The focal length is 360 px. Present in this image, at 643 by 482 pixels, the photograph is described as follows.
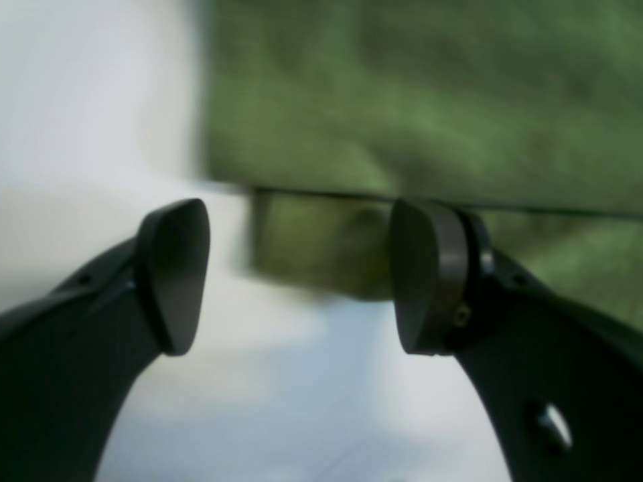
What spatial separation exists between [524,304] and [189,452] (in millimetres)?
135

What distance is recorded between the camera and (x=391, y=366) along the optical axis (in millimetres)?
123

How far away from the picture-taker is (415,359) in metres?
0.121

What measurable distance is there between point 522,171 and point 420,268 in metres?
0.066

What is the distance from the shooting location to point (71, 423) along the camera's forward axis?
65 millimetres

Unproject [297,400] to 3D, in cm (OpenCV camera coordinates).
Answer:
(-0.9, 5.8, 13.0)

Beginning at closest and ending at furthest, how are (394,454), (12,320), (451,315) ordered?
(12,320), (451,315), (394,454)

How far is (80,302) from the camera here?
0.066 meters

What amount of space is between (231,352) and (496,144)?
120 mm

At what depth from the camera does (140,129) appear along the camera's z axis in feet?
0.472

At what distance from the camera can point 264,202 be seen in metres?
0.133

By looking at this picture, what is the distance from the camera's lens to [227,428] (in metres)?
0.136

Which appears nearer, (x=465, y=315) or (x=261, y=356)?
(x=465, y=315)

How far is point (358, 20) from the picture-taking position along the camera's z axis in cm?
12.7

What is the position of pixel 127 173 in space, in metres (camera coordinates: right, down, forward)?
(-0.079, -0.027, 0.145)

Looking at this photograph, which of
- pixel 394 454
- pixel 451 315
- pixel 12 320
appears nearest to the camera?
pixel 12 320

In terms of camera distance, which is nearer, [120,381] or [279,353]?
[120,381]

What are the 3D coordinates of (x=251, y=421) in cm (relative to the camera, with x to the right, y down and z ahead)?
(-2.6, 6.7, 13.4)

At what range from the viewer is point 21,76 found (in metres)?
0.158

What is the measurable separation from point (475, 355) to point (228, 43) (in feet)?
0.433

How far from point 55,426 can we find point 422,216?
8.4 cm

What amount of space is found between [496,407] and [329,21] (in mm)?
128
